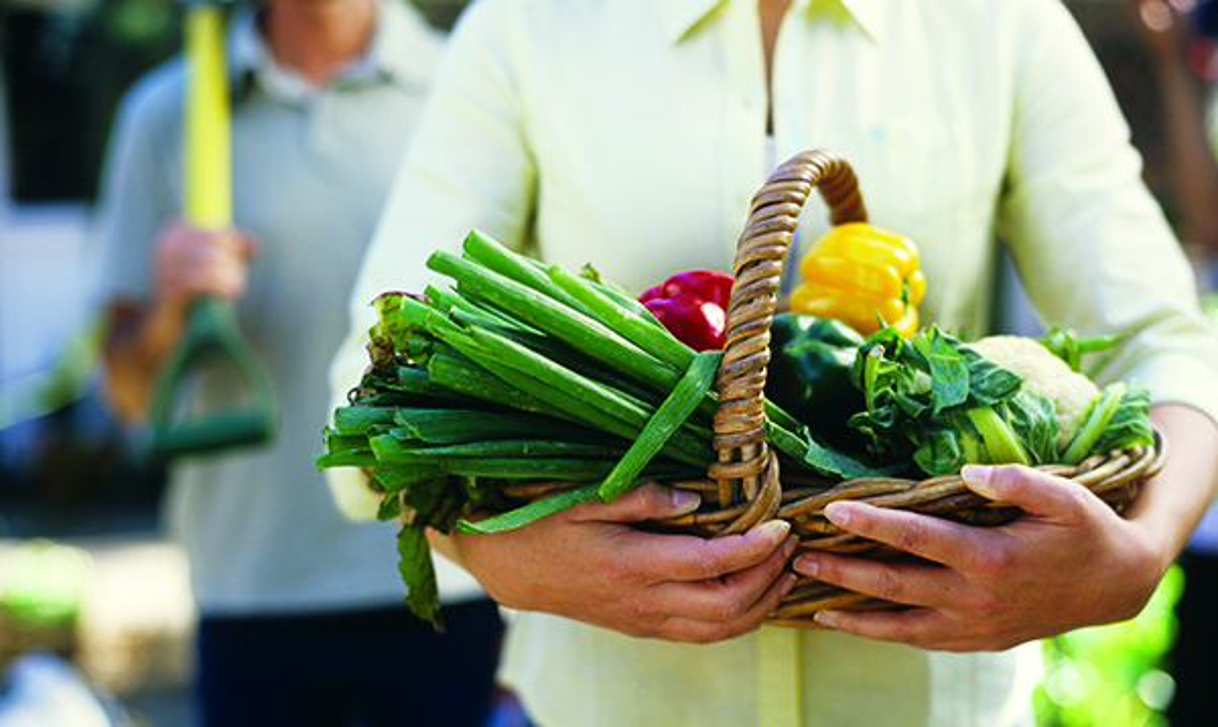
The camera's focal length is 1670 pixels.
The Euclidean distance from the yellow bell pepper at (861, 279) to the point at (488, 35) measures 12.4 inches.
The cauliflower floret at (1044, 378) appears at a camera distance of 39.0 inches.
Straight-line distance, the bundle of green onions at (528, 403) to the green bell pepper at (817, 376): 6.9 inches.
